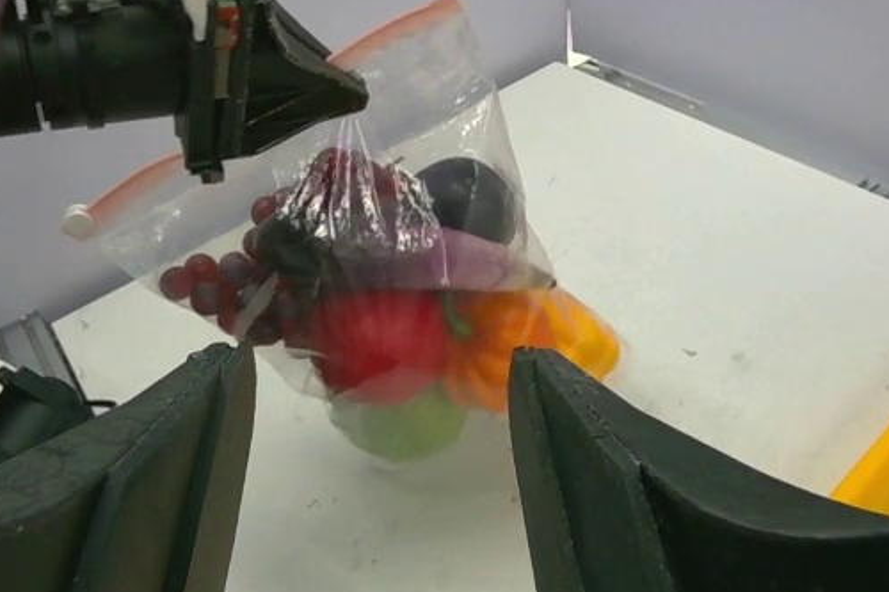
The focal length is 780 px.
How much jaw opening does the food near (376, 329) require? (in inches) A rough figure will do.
3 in.

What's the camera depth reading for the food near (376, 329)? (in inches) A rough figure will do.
16 in.

